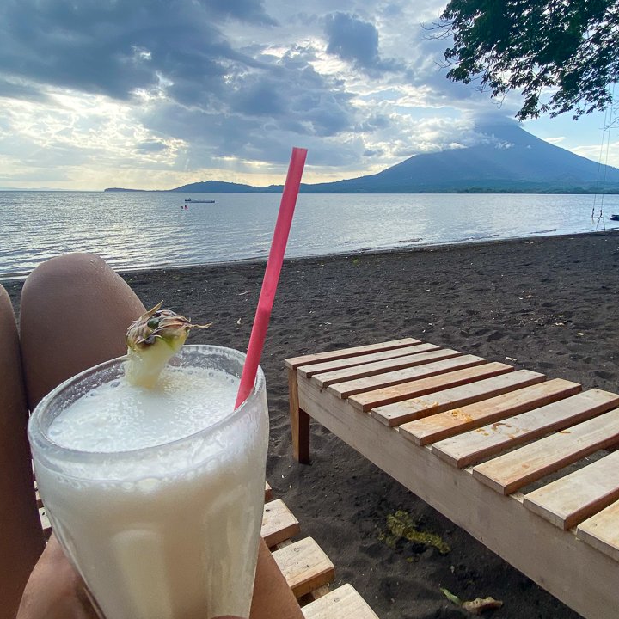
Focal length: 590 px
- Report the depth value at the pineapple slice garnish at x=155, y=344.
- About 22.5 centimetres from the camera.
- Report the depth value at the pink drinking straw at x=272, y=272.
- About 22.1 centimetres from the camera.
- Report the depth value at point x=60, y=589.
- About 21.8 centimetres from the camera.
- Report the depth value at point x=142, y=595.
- About 21.0 centimetres from the camera.
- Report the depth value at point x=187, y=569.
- About 21.2 centimetres from the camera.
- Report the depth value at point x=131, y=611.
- About 21.1 centimetres from the camera.
